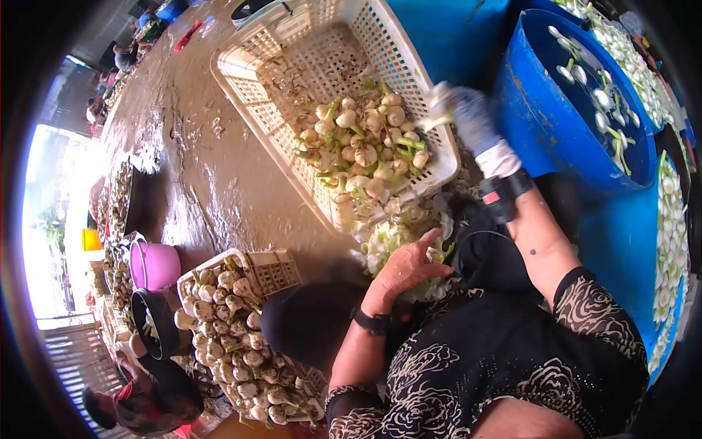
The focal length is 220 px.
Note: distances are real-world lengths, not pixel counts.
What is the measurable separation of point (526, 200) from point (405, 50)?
351mm

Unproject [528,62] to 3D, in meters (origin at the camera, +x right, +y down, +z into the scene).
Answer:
(0.340, -0.336, 0.280)

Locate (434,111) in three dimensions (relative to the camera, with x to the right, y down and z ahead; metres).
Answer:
(0.110, -0.178, 0.314)

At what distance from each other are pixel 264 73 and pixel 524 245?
0.74m

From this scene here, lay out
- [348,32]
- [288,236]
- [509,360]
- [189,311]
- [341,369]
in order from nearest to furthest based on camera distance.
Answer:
1. [509,360]
2. [341,369]
3. [189,311]
4. [348,32]
5. [288,236]

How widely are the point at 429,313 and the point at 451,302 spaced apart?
0.05 m

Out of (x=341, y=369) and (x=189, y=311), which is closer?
(x=341, y=369)

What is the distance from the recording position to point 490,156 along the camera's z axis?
285mm

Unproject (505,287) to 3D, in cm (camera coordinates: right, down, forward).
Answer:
(23.9, 11.2, 31.9)

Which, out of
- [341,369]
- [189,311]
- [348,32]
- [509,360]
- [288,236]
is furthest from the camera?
[288,236]

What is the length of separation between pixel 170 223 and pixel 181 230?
0.356ft

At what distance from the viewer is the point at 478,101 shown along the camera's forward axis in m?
0.26

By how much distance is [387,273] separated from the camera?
0.33 m

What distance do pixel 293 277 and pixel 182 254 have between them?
24.77 inches

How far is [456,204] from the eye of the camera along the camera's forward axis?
66.3 cm

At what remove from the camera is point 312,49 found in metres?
0.49

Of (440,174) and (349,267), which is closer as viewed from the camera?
(440,174)

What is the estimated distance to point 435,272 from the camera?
33.5 cm

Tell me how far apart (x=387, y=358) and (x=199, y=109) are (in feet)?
4.55

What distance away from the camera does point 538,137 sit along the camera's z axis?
38.3 centimetres

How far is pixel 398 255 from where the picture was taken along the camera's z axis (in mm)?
345

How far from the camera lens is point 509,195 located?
0.27 m

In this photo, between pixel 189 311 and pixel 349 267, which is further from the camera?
pixel 349 267
